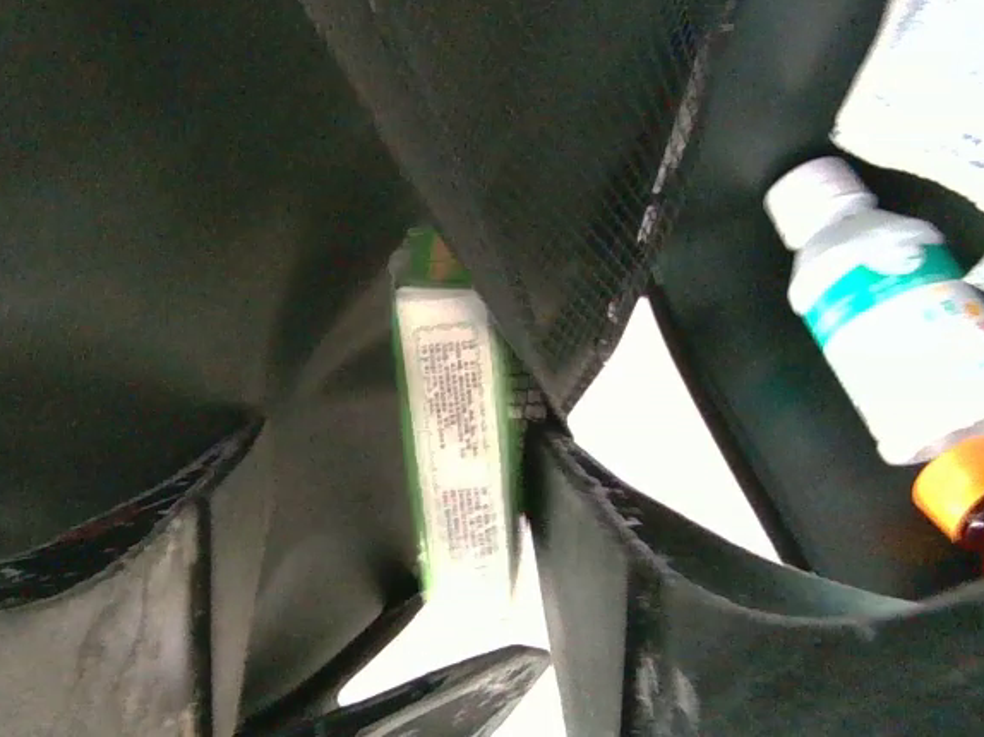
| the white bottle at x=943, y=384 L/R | right |
